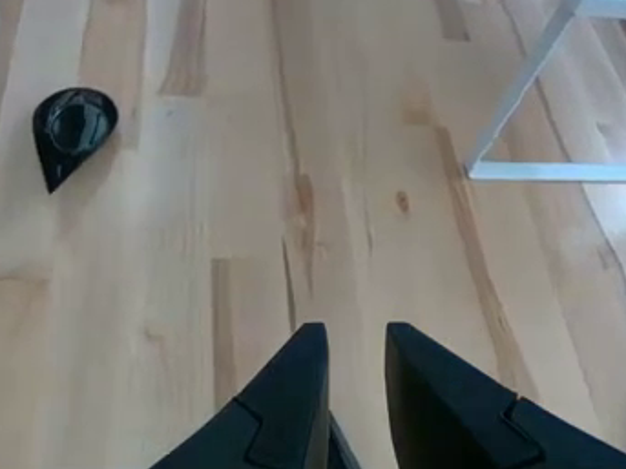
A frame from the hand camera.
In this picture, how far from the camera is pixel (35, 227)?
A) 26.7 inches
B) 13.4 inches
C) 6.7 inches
B
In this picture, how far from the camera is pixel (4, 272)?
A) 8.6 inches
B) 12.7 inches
B
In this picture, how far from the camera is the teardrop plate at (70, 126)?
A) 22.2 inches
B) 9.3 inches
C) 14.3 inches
C
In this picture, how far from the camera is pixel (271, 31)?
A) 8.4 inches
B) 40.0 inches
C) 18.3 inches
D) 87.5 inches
C
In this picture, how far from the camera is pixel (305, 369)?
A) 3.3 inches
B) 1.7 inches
A
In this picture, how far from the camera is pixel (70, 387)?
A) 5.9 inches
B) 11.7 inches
B
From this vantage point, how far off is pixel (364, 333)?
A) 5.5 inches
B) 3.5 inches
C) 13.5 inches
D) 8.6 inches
C
